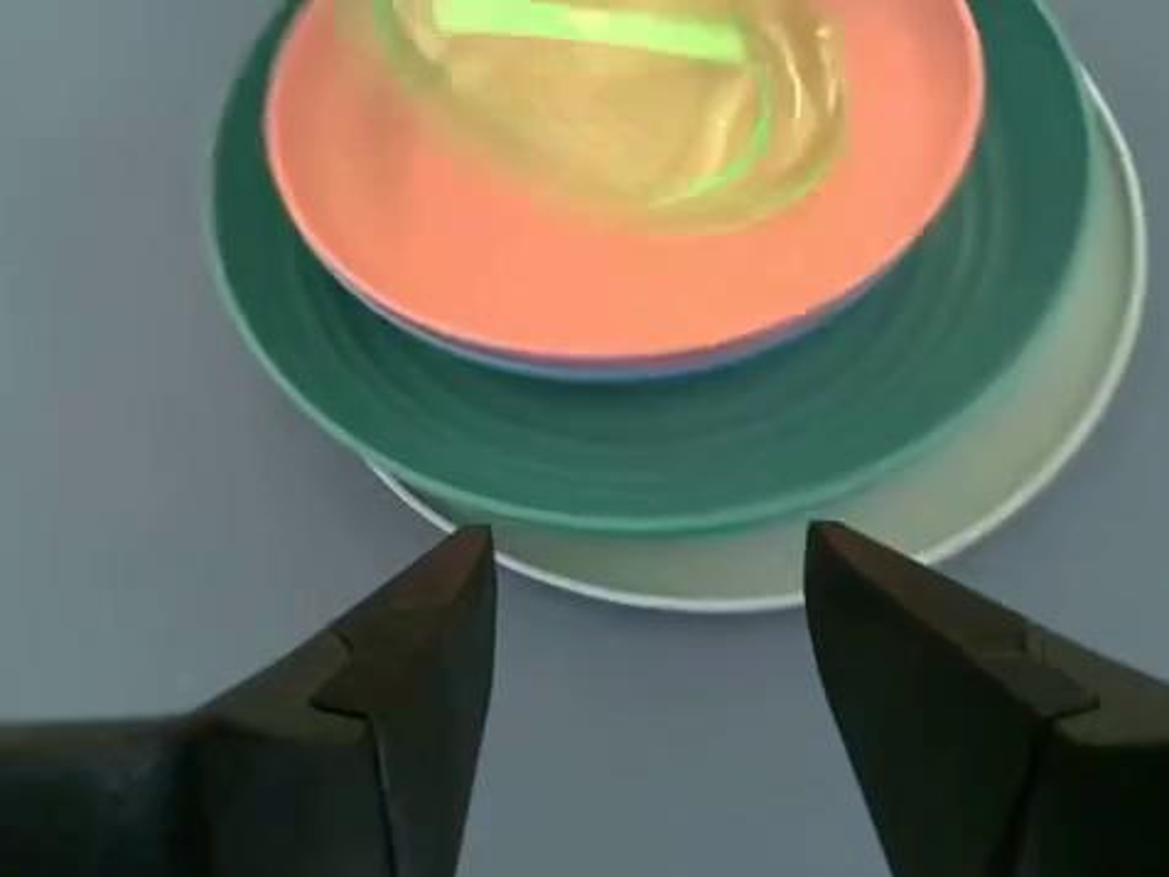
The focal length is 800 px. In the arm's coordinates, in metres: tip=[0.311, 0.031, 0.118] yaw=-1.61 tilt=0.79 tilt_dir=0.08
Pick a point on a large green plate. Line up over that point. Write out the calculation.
Large green plate: at (595, 421)
Where the gripper would land: (659, 695)
Offset right in the image ≈ -0.015 m
Offset up in the image ≈ 0.068 m
Image right, in the arm's axes = (cos(yaw), sin(yaw)) = (cos(-1.61), sin(-1.61)) = (-0.039, -0.999)
Image up, in the arm's axes = (-sin(yaw), cos(yaw)) = (0.999, -0.039)
Move = offset right × image right + offset up × image up = -0.015 × (-0.039, -0.999) + 0.068 × (0.999, -0.039) = (0.069, 0.012) m
Target = tip + move = (0.311, 0.031) + (0.069, 0.012) = (0.380, 0.043) m
Length of the move = √(0.069² + 0.012²) = 0.070 m
Lined up to begin with (within 0.02 m)? 0.070 ≥ 0.02, so no
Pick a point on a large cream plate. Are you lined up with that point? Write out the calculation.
Large cream plate: at (1013, 467)
Where the gripper would land: (659, 695)
Offset right in the image ≈ 0.096 m
Offset up in the image ≈ 0.054 m
Image right, in the arm's axes = (cos(yaw), sin(yaw)) = (cos(-1.61), sin(-1.61)) = (-0.039, -0.999)
Image up, in the arm's axes = (-sin(yaw), cos(yaw)) = (0.999, -0.039)
Move = offset right × image right + offset up × image up = 0.096 × (-0.039, -0.999) + 0.054 × (0.999, -0.039) = (0.050, -0.098) m
Target = tip + move = (0.311, 0.031) + (0.050, -0.098) = (0.361, -0.067) m
Length of the move = √(0.050² + (-0.098)²) = 0.110 m
Lined up (within 0.02 m)? 0.110 ≥ 0.02, so no
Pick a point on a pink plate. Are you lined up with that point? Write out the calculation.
Pink plate: at (519, 234)
Where the gripper would land: (659, 695)
Offset right in the image ≈ -0.031 m
Offset up in the image ≈ 0.110 m
Image right, in the arm's axes = (cos(yaw), sin(yaw)) = (cos(-1.61), sin(-1.61)) = (-0.039, -0.999)
Image up, in the arm's axes = (-sin(yaw), cos(yaw)) = (0.999, -0.039)
Move = offset right × image right + offset up × image up = -0.031 × (-0.039, -0.999) + 0.110 × (0.999, -0.039) = (0.111, 0.027) m
Target = tip + move = (0.311, 0.031) + (0.111, 0.027) = (0.422, 0.058) m
Length of the move = √(0.111² + 0.027²) = 0.114 m
Lined up (within 0.02 m)? 0.114 ≥ 0.02, so no
